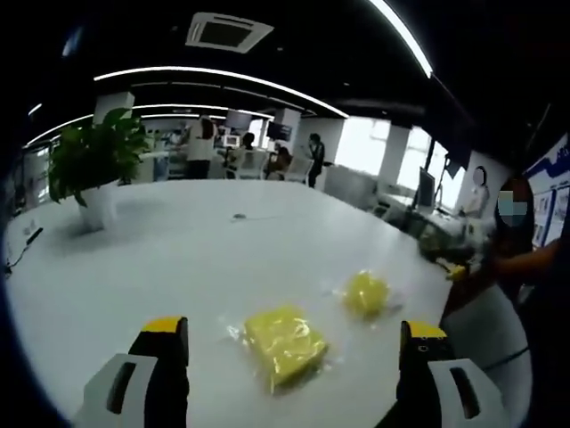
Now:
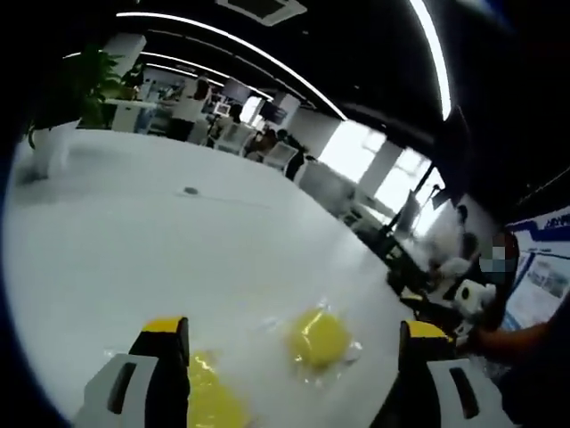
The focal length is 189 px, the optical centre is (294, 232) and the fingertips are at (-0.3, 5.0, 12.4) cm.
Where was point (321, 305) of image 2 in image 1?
[362, 272]
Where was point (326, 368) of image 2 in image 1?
[378, 315]
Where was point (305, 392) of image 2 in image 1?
[364, 334]
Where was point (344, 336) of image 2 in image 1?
[385, 287]
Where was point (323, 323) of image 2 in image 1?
[368, 282]
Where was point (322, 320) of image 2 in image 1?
[367, 280]
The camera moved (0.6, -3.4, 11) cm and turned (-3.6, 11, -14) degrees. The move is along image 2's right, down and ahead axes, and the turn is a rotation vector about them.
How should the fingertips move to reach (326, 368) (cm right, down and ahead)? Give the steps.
Match in image 1: (378, 315)
Lens distortion: too large to triangulate
Depth ≈ 21.5 cm
Right of the camera ≈ 4.5 cm
Down from the camera ≈ 19.2 cm
From the fingertips = (right, down, depth) − fingertips = (4.5, 19.2, 21.5) − (-0.3, 5.0, 12.4) = (4.8, 14.2, 9.1) cm
If I closed now, would that point be between the fingertips? no
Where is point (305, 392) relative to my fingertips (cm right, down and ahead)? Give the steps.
Match in image 1: (364, 334)
Lens distortion: too large to triangulate
Depth ≈ 17.0 cm
Right of the camera ≈ 1.4 cm
Down from the camera ≈ 19.6 cm
From the fingertips = (right, down, depth) − fingertips = (1.4, 19.6, 17.0) − (-0.3, 5.0, 12.4) = (1.7, 14.6, 4.6) cm
If I closed now, would that point be between the fingertips? no
